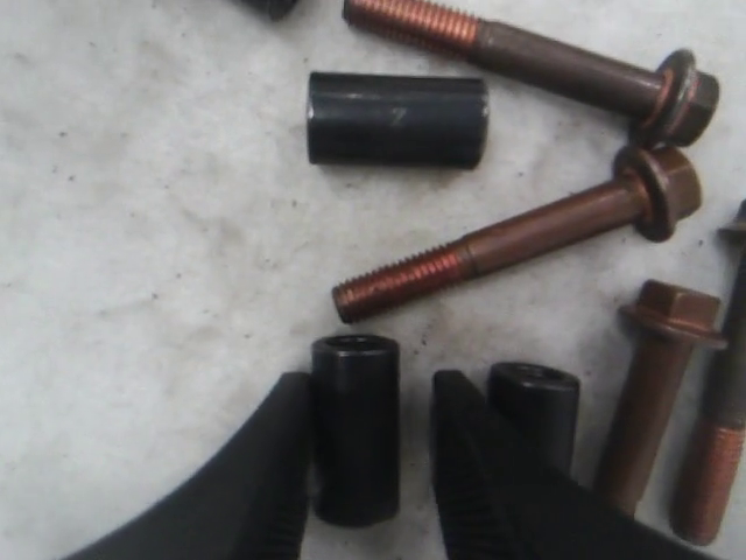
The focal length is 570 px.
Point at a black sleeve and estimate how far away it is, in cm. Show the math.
Position in the image: (356, 448)
Edges: (353, 334), (356, 526)
Apparent size = sqrt((356 - 353)^2 + (526 - 334)^2) = 192 px
Real size ≈ 3.5 cm
Depth = focal length * real size / apparent size = 570 * 3.5 / 192 = 10.4 cm
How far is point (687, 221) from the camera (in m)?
0.126
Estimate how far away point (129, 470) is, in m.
0.121
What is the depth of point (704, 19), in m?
0.124
